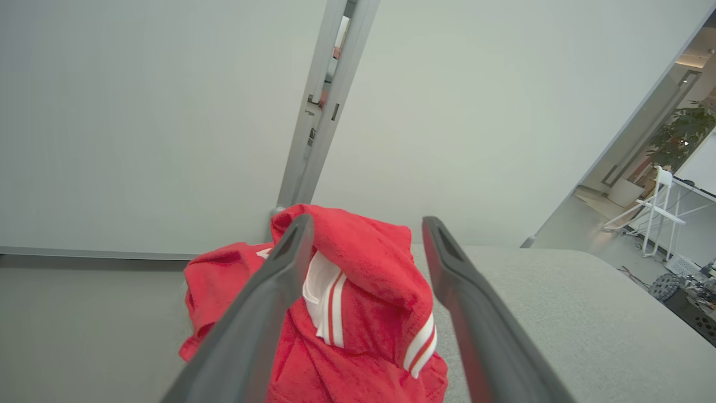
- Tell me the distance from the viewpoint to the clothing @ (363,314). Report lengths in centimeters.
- ~21.7cm
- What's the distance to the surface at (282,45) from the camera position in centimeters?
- ~46.9cm
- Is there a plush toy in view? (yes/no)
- no
